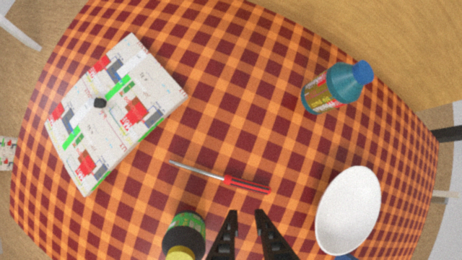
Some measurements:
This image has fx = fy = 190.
how far do the fingers have to go forward to get to the bottle at (336, 87)
Answer: 9.3 cm
remaining fingertip advance to the bowl at (347, 211)?
Answer: 12.9 cm
What horizontal-and-vertical displacement aligns the gripper with the spot at pixel (291, 120)?
Answer: right 8.8 cm, up 5.3 cm
Give the depth of the screwdriver at (229, 180) relative to the camera.
Answer: 26.0 cm
Along the viewing direction, how far away is the plug at (97, 102)?
Answer: 23.3 cm
Current distance from fingertips to the book at (123, 115)?
Answer: 22.5 cm
How much space is there between your fingertips and the bottle at (185, 237)?
Answer: 8.6 cm
How far are you from the spot at pixel (140, 175)? Measure from the fingertips.
Answer: 19.0 cm
